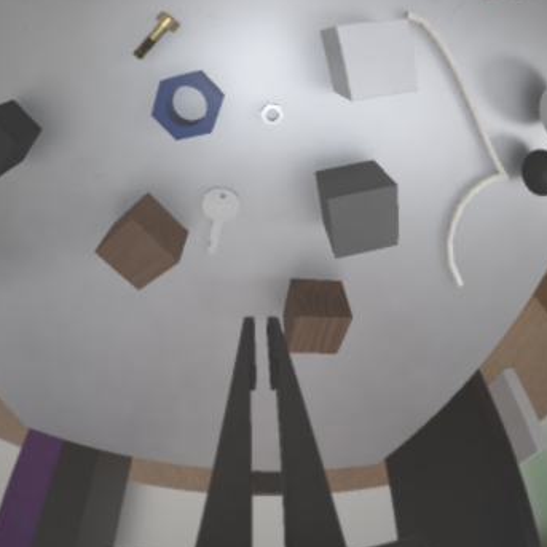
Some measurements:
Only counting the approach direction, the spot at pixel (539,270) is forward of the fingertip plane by 100 millimeters.
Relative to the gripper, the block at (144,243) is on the left.
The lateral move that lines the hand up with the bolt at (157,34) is 59 millimeters to the left.
